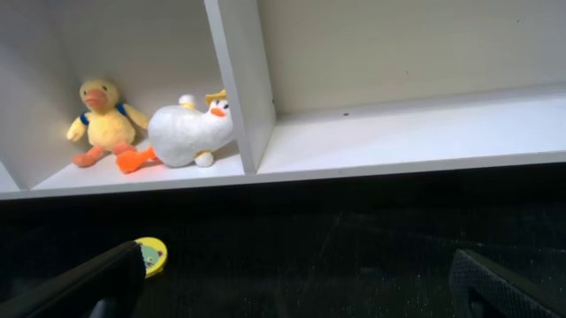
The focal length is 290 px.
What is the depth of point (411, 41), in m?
0.433
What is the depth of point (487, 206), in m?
0.346
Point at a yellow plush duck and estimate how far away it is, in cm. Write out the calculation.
Pixel: (107, 122)
Endpoints: (76, 119), (133, 136)
Apparent size = √((133 − 76)² + (136 − 119)²) = 59 px
True size ≈ 8.6 cm
Depth = focal length × true size / apparent size = 290 × 8.6 / 59 = 42.3 cm
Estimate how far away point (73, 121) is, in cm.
44.6
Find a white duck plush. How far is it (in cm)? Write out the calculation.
Pixel: (189, 132)
Endpoints: (169, 106), (177, 166)
Apparent size = √((177 − 169)² + (166 − 106)²) = 61 px
True size ≈ 7.3 cm
Depth = focal length × true size / apparent size = 290 × 7.3 / 61 = 34.7 cm
